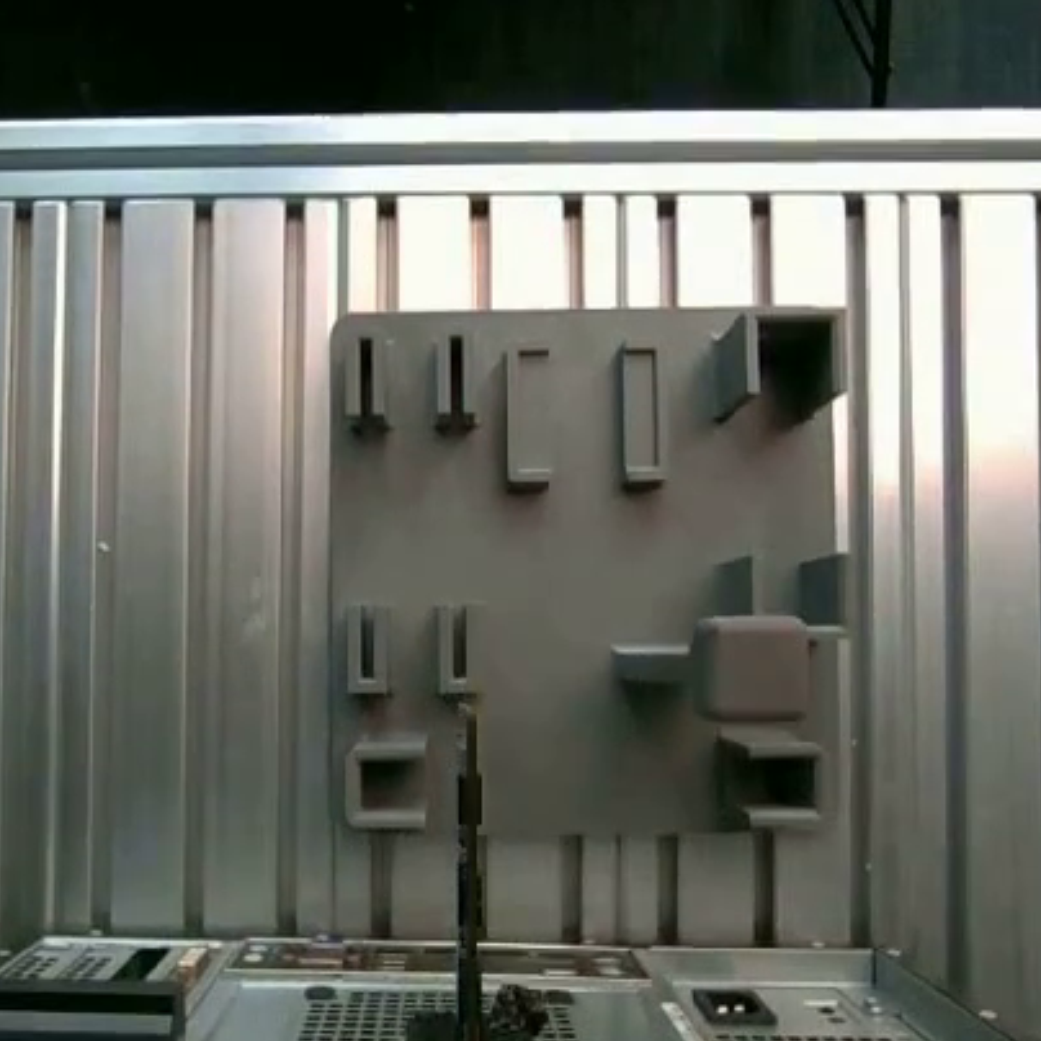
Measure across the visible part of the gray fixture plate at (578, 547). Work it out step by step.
Actual size ≈ 21.5 cm
Edge pixels: (582, 313), (582, 833)
Size in pixels = 833 - 313 = 520 px
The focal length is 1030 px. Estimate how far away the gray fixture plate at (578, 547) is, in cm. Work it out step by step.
Distance = focal length × actual size / size in pixels = 1030 × 21.5 / 520 = 42.6 cm
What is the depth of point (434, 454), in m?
0.42
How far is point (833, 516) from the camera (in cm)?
41.8
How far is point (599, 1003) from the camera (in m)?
0.35
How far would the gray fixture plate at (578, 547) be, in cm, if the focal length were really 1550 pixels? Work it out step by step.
Distance = focal length × actual size / size in pixels = 1550 × 21.5 / 520 = 64.1 cm
